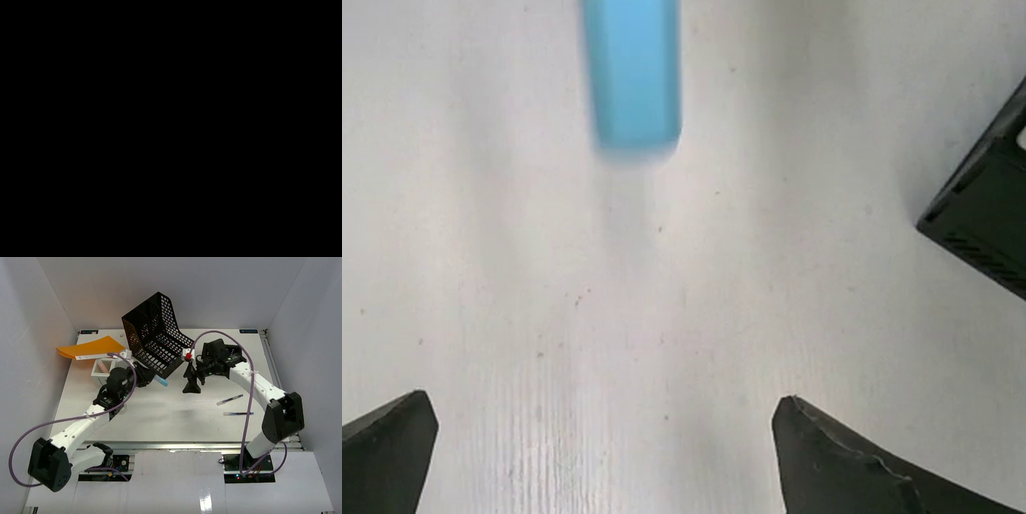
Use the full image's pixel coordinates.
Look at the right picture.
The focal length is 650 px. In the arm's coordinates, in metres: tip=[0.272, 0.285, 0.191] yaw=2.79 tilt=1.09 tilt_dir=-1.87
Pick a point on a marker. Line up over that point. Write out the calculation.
Marker: at (629, 45)
Going straight down, the gripper lands at: (650, 443)
Gap right in the image: about 0.006 m (as if seen from straight overhead; perspective puts the point's pixel left of the landing spot)
Gap up in the image: about 0.084 m
Image right, in the arm's axes = (cos(yaw), sin(yaw)) = (cos(2.79), sin(2.79)) = (-0.939, 0.344)
Image up, in the arm's axes = (-sin(yaw), cos(yaw)) = (-0.344, -0.939)
Move = gap right * image right + gap up * image up = 0.006 * (-0.939, 0.344) + 0.084 * (-0.344, -0.939) = (-0.035, -0.077) m
New position = tip + move = (0.272, 0.285) + (-0.035, -0.077) = (0.237, 0.208) m
Length of the move = sqrt((-0.035)^2 + (-0.077)^2) = 0.085 m
Lined up before the move (within 0.02 m)? 0.085 >= 0.02, so no
